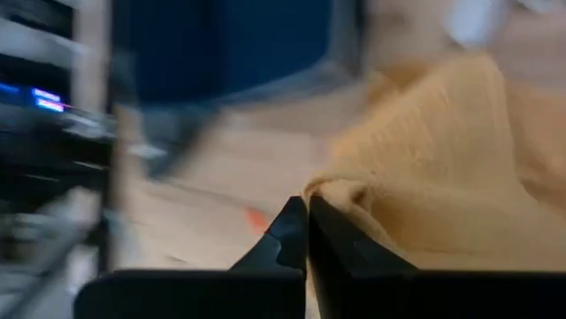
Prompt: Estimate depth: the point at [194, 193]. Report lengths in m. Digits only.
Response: 0.468

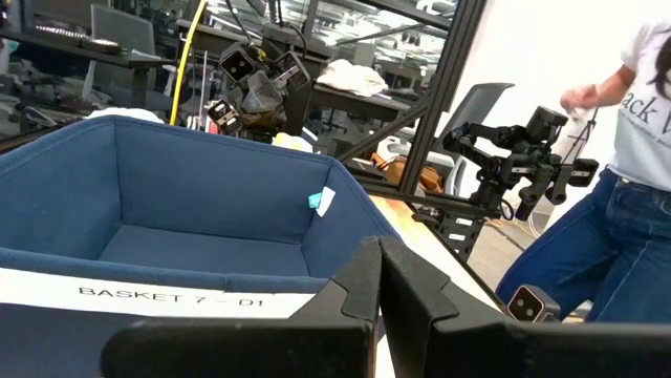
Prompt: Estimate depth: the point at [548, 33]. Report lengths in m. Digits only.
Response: 3.199

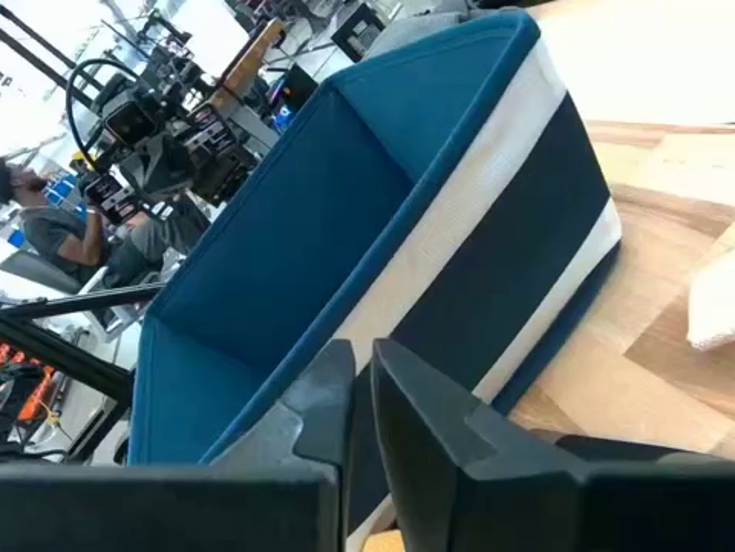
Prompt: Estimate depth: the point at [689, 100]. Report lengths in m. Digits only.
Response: 0.307

